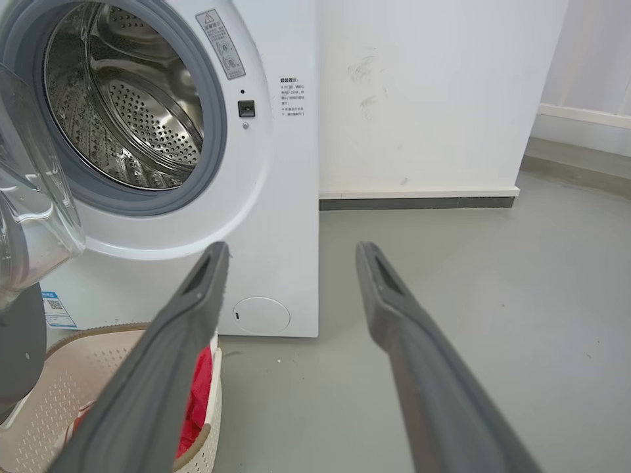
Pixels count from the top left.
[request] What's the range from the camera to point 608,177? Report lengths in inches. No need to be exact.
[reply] 51
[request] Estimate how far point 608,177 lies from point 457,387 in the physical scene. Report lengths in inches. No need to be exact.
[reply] 65
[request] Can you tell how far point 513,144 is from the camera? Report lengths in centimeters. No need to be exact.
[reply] 107
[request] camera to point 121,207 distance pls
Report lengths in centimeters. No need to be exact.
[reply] 53
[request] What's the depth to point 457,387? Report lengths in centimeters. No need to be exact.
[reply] 7
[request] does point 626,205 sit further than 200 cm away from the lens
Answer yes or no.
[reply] no
